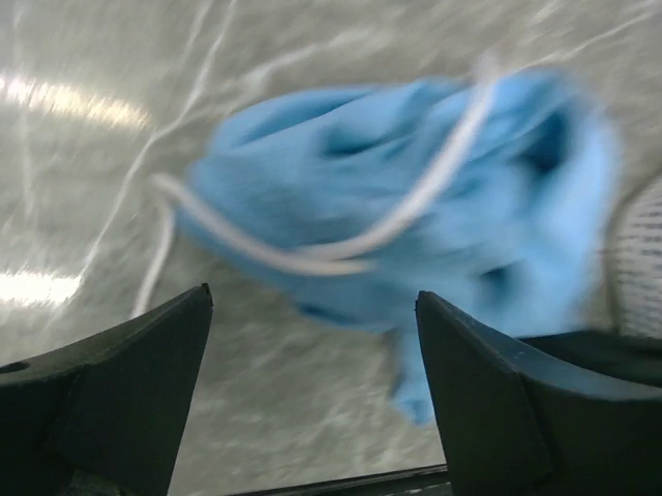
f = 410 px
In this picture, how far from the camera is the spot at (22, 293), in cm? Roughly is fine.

Looks like 20 cm.

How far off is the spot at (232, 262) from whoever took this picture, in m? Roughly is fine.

0.24 m or so.

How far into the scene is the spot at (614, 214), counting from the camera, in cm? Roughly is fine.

Around 39 cm.

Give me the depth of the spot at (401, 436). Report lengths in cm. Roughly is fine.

32 cm.

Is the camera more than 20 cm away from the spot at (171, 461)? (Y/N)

N

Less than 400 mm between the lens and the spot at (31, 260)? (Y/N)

Y

